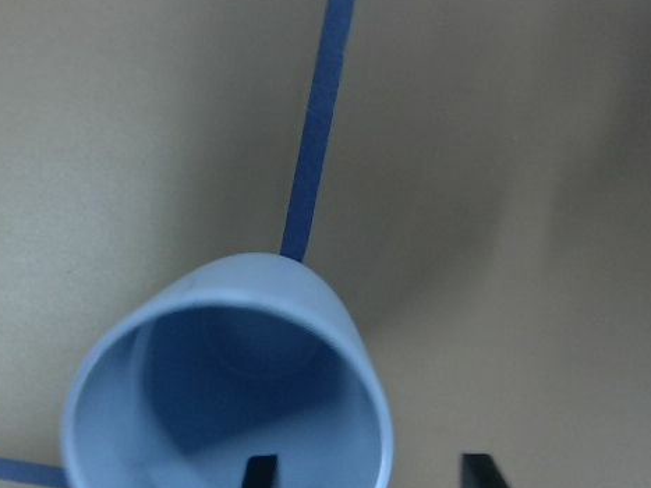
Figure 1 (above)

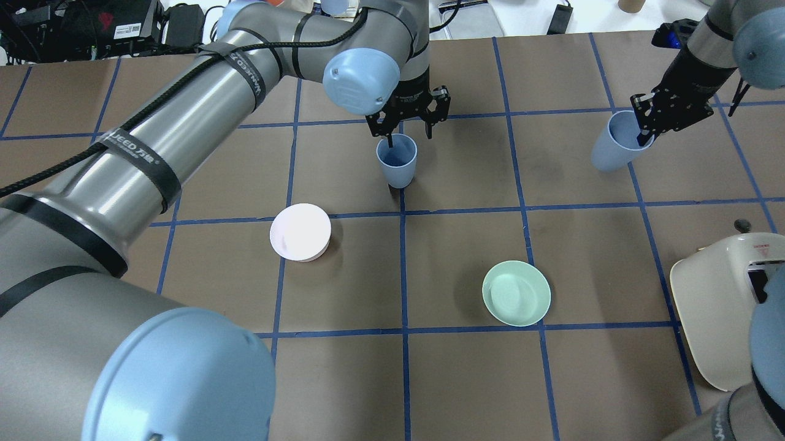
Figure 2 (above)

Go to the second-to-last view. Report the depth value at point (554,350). Roughly 260 mm.
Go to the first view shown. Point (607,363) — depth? Point (607,363) sits about 261 mm away.
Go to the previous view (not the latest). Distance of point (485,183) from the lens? It's 248 mm away.
